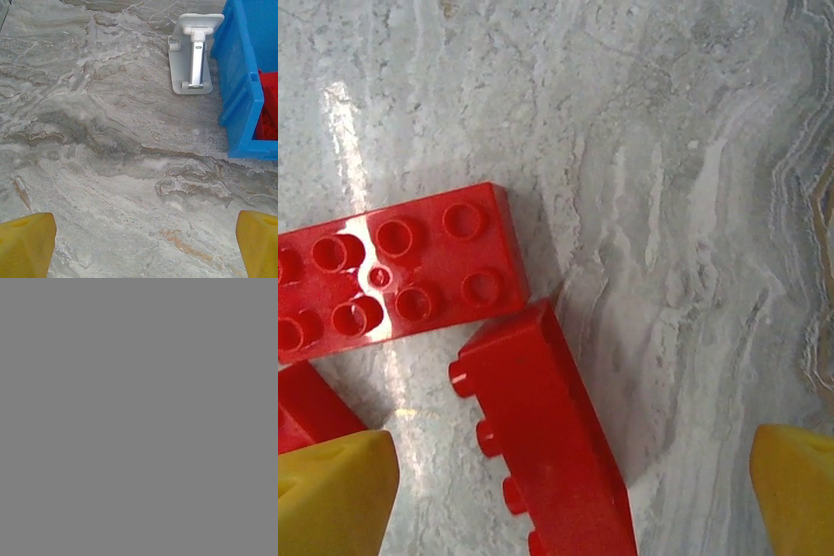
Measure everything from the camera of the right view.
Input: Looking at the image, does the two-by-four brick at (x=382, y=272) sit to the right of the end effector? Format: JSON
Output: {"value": false}
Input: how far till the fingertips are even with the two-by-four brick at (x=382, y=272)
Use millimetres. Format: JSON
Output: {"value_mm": 29}
